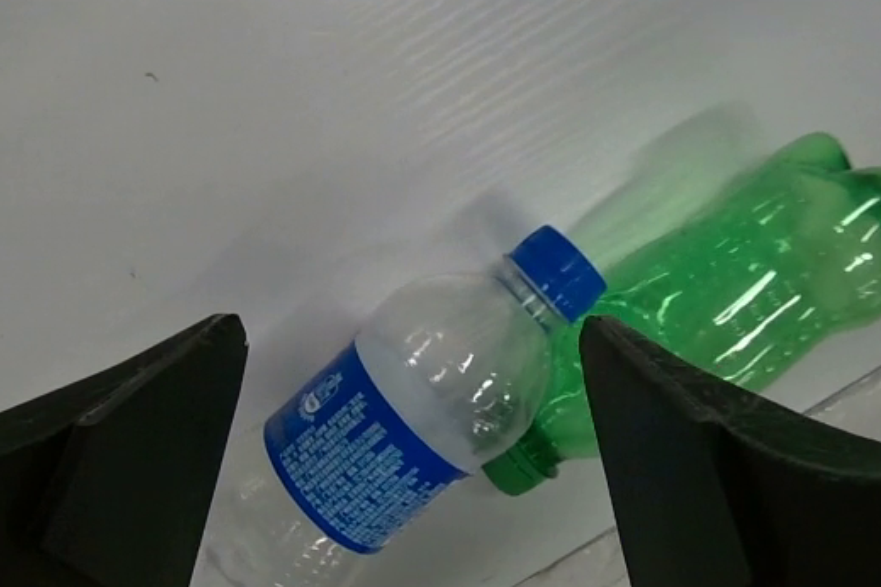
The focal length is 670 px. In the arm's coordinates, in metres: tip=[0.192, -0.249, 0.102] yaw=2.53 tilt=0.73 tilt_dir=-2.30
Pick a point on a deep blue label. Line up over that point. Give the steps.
Deep blue label: pixel (357, 470)
Where the gripper would land: (394, 260)
Offset right in the picture ≈ -0.014 m
Offset up in the picture ≈ -0.053 m
Picture right, in the arm's axes = (cos(yaw), sin(yaw)) = (cos(2.53), sin(2.53)) = (-0.819, 0.574)
Picture up, in the arm's axes = (-sin(yaw), cos(yaw)) = (-0.574, -0.819)
Move = offset right × picture right + offset up × picture up = -0.014 × (-0.819, 0.574) + (-0.053) × (-0.574, -0.819) = (0.042, 0.035) m
Goal = tip + move = (0.192, -0.249) + (0.042, 0.035) = (0.234, -0.214) m
Distance to move = √(0.042² + 0.035²) = 0.055 m
Lined up already (within 0.02 m)? 0.055 ≥ 0.02, so no
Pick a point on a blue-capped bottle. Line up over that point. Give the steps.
Blue-capped bottle: pixel (437, 385)
Where the gripper would land: (394, 260)
Offset right in the picture ≈ 0.010 m
Offset up in the picture ≈ -0.031 m
Picture right, in the arm's axes = (cos(yaw), sin(yaw)) = (cos(2.53), sin(2.53)) = (-0.819, 0.574)
Picture up, in the arm's axes = (-sin(yaw), cos(yaw)) = (-0.574, -0.819)
Move = offset right × picture right + offset up × picture up = 0.010 × (-0.819, 0.574) + (-0.031) × (-0.574, -0.819) = (0.010, 0.031) m
Goal = tip + move = (0.192, -0.249) + (0.010, 0.031) = (0.202, -0.218) m
Distance to move = √(0.010² + 0.031²) = 0.033 m
Lined up already (within 0.02 m)? 0.033 ≥ 0.02, so no
